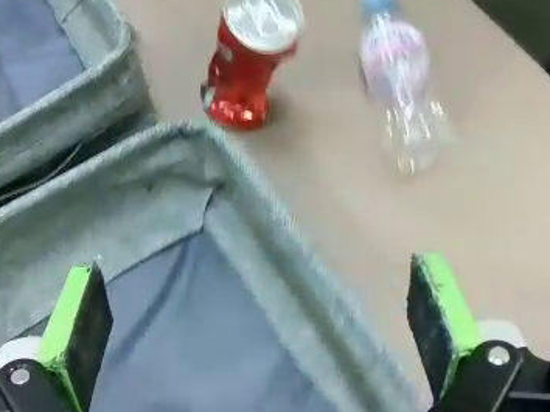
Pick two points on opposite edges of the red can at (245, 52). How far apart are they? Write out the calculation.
Real size ≈ 4.2 cm
Opposite edges: (218, 43), (278, 63)
Size in the image = √((278 - 218)² + (63 - 43)²) = 63 px
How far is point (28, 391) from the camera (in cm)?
8.8
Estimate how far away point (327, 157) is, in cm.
42.7
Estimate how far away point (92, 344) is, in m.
0.122
